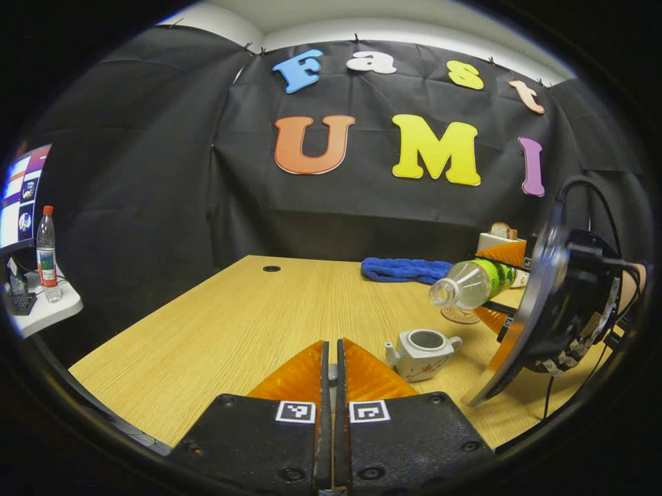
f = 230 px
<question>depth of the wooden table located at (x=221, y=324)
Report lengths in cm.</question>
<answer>30.9 cm from the camera.</answer>
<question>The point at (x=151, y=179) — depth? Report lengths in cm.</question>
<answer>50.9 cm or so.</answer>
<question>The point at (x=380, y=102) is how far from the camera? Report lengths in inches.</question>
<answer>It's about 26.3 in away.</answer>
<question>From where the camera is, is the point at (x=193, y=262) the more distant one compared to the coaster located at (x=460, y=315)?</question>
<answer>Yes.</answer>
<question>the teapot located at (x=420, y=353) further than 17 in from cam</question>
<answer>No.</answer>
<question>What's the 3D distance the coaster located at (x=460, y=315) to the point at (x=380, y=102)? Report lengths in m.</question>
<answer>Around 0.856 m, point to point.</answer>
